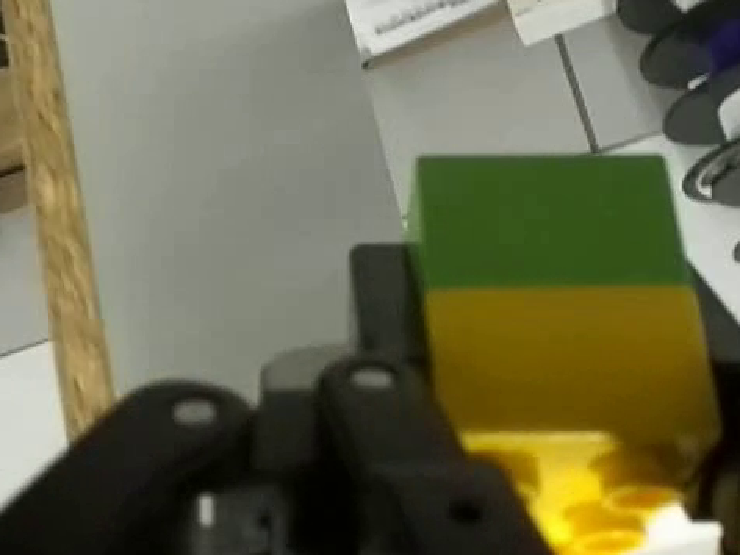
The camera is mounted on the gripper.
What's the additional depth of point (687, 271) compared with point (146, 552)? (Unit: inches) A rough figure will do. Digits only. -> 2
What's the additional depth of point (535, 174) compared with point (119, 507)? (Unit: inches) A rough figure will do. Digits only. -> 2
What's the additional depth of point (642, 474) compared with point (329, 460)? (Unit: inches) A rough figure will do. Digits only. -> 1
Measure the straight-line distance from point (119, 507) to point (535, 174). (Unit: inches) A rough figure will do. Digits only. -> 3
